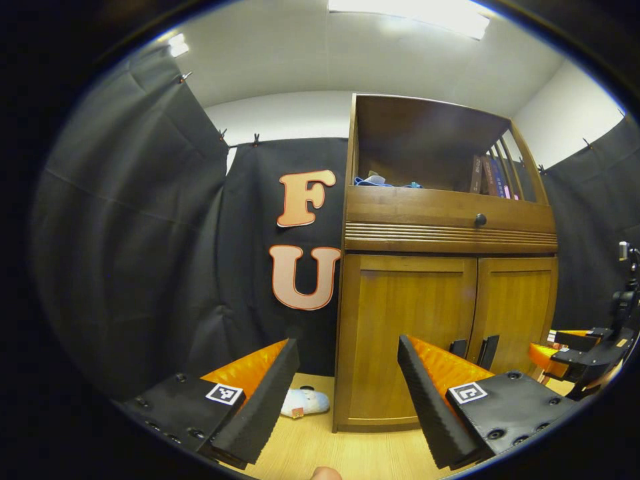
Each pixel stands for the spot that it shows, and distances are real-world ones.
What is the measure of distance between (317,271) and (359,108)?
2.458 feet

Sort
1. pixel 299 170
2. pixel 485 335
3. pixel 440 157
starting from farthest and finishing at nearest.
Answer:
pixel 299 170
pixel 440 157
pixel 485 335

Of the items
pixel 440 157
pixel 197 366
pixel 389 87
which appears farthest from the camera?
pixel 389 87

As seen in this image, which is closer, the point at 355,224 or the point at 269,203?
the point at 355,224

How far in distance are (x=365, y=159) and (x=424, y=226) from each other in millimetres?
672

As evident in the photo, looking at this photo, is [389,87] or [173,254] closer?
[173,254]

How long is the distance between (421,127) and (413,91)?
6.329 ft

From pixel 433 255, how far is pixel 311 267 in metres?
0.570

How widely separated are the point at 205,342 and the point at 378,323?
2.643ft

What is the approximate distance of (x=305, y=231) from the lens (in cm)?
90.9

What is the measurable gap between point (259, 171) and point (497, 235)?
43.39 inches

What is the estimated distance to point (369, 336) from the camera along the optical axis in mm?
355

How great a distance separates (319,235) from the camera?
888mm

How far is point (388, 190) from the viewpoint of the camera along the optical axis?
1.308 feet

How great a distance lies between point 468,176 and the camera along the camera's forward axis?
674mm

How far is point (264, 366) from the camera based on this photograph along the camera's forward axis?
0.100 metres

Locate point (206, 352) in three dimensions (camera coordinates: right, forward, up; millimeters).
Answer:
(-525, 722, -550)

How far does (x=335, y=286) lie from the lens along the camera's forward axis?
2.704 feet

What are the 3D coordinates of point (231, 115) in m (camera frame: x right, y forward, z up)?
(-0.951, 1.690, 1.419)

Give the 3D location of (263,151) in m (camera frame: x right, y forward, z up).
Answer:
(-0.347, 1.119, 0.585)

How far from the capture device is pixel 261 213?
3.277 feet

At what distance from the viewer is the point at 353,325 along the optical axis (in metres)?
0.363
